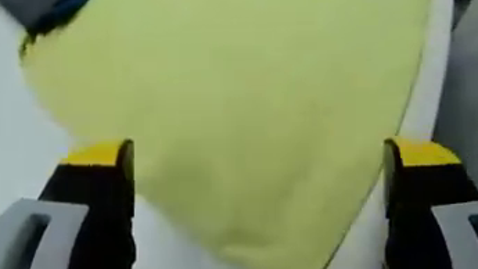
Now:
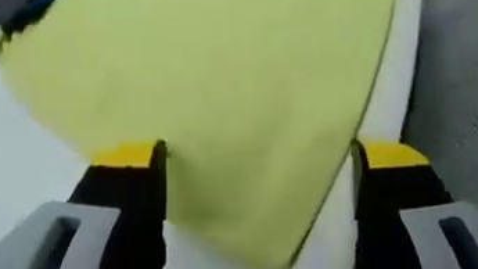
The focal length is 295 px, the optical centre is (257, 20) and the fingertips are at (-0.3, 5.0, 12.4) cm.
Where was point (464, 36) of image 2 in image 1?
out of view
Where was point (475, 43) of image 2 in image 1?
out of view
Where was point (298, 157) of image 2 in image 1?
[325, 179]
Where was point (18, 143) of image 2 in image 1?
[39, 149]
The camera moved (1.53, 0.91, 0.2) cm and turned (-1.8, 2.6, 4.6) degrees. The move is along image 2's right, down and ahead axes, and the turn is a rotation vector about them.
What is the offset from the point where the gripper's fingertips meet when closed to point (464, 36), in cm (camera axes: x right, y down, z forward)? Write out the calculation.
Match in image 1: out of view, so can't triangulate
Depth ≈ 14.9 cm
Right of the camera ≈ 12.8 cm
Down from the camera ≈ 1.0 cm
Offset = (right, down, depth) - fingertips = (12.8, 1.0, 14.9) - (-0.3, 5.0, 12.4) = (13.1, -4.0, 2.5) cm
Is that point where the fingertips would close? no
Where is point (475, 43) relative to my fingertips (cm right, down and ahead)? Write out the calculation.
Match in image 1: out of view, so can't triangulate
Depth ≈ 13.6 cm
Right of the camera ≈ 12.7 cm
Down from the camera ≈ 1.3 cm
Offset = (right, down, depth) - fingertips = (12.7, 1.3, 13.6) - (-0.3, 5.0, 12.4) = (13.0, -3.7, 1.2) cm
Is that point where the fingertips would close? no
